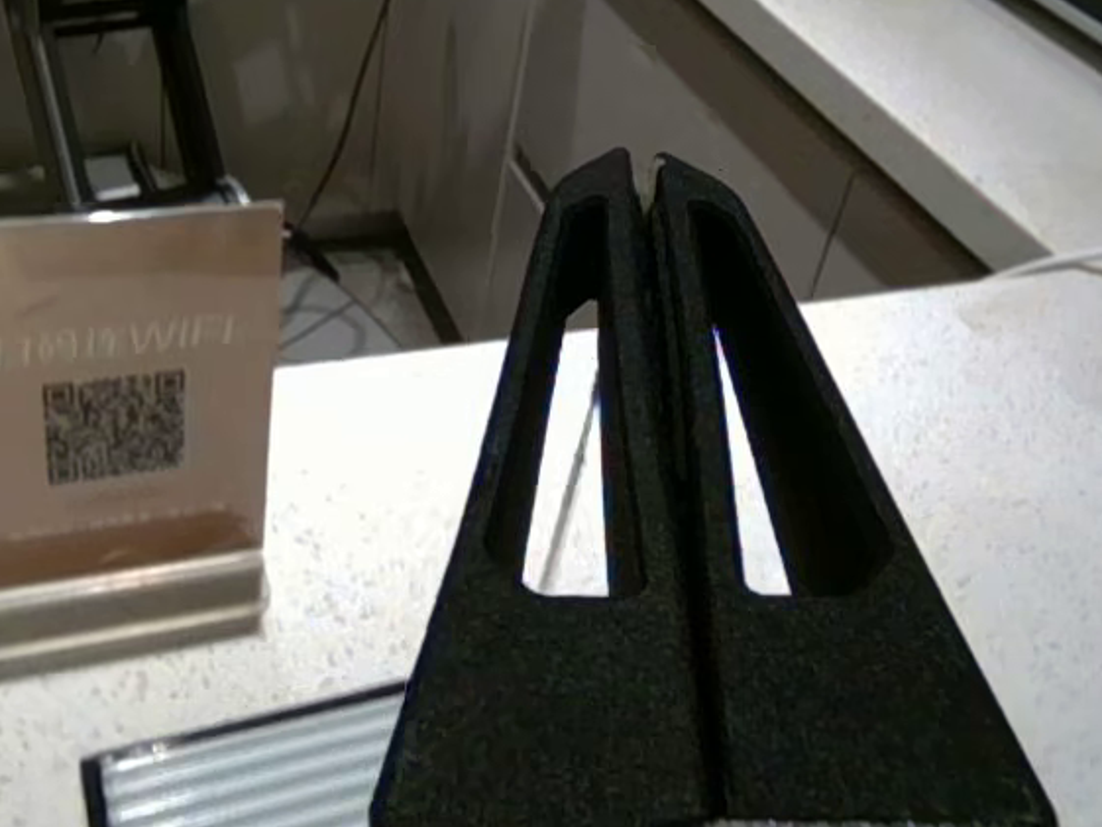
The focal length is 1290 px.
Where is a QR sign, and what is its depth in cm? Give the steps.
Position in the image: (114, 419)
Endpoints: (45, 436), (186, 420)
Apparent size = √((186 − 45)² + (436 − 420)²) = 142 px
Real size ≈ 4.3 cm
Distance from the camera = focal length × real size / apparent size = 1290 × 4.3 / 142 = 39.1 cm
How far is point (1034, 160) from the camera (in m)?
0.849
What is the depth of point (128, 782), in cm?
23.2
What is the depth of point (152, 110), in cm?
164.8
